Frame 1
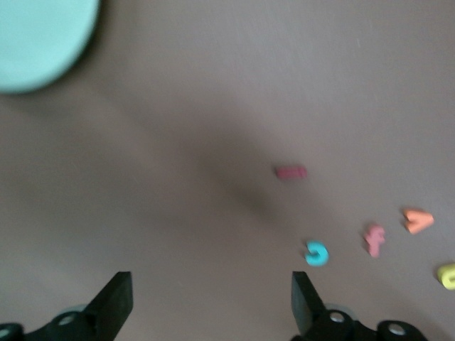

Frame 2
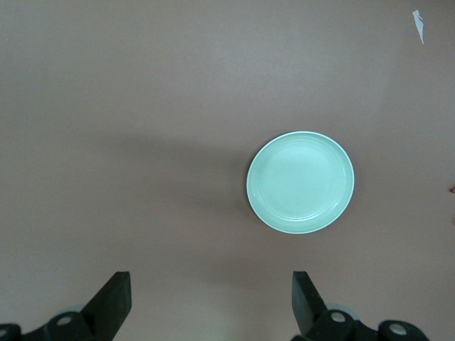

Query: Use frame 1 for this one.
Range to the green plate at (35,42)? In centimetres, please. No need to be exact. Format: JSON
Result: {"estimate_cm": 24}
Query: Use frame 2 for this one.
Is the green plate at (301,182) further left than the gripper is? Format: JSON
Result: {"estimate": false}
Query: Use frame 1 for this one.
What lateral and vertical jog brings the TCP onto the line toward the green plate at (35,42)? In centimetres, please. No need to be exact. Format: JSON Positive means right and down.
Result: {"right_cm": -16, "down_cm": -17}
